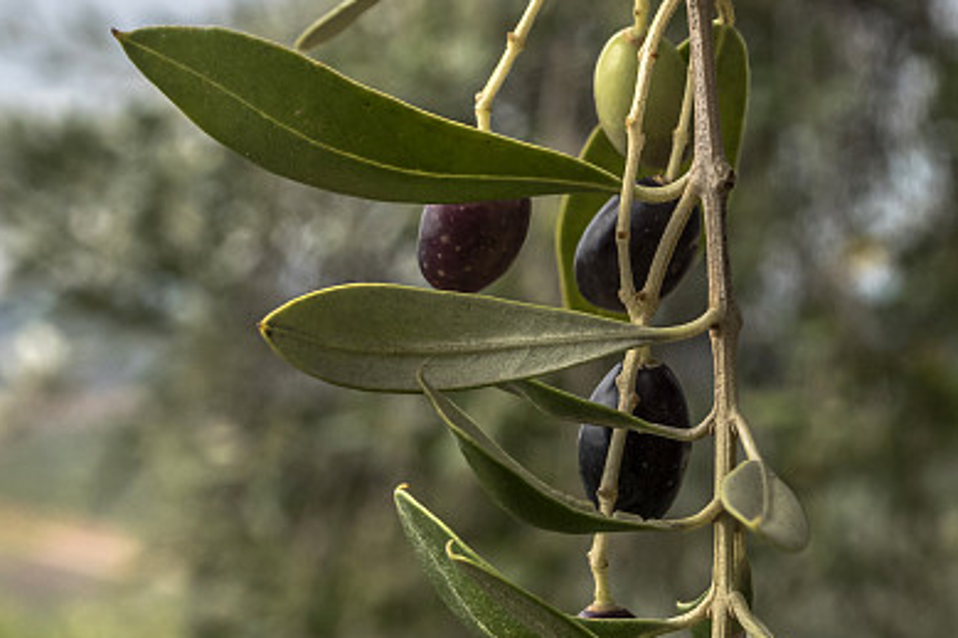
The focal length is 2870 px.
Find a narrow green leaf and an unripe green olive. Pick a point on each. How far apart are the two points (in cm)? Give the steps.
Narrow green leaf: pixel (338, 124), depth ≈ 36.3 cm
Unripe green olive: pixel (626, 87), depth ≈ 39.5 cm
Offset in the image plane ≈ 3.9 cm
Depth offset = 39.5 − 36.3 = 3.2 cm
Straight-line distance = √(offset in the image plane² + depth offset²) = √(3.9² + 3.2²) = 5.0 cm
